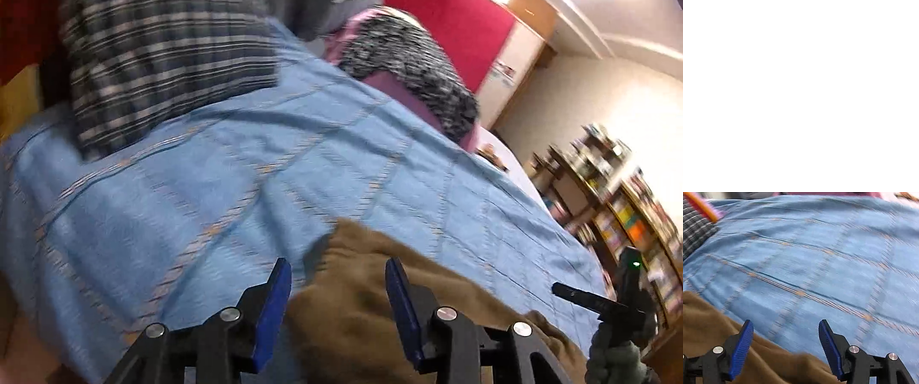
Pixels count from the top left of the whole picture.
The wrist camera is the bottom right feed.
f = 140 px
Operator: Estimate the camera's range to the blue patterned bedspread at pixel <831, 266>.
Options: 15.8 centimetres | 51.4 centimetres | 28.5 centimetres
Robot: 28.5 centimetres
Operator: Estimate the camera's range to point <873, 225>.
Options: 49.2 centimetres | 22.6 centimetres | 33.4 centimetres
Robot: 33.4 centimetres
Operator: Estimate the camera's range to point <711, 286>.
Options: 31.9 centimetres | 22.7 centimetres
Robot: 31.9 centimetres
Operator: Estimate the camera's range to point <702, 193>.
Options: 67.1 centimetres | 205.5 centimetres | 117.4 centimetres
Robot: 67.1 centimetres
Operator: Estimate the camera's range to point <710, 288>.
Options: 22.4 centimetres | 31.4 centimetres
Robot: 31.4 centimetres
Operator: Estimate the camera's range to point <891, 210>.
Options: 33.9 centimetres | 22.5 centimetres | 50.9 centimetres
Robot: 33.9 centimetres
